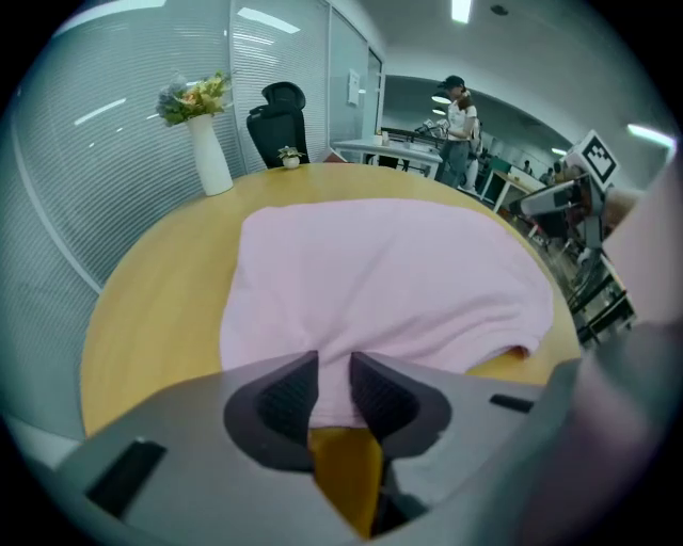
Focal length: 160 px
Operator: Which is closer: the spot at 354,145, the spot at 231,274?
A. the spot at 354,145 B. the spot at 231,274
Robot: B. the spot at 231,274
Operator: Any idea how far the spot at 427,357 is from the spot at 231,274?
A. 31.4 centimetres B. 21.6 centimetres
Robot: B. 21.6 centimetres
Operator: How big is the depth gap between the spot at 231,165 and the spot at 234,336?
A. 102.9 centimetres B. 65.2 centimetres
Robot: B. 65.2 centimetres
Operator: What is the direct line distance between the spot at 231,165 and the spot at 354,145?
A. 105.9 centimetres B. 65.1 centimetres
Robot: A. 105.9 centimetres
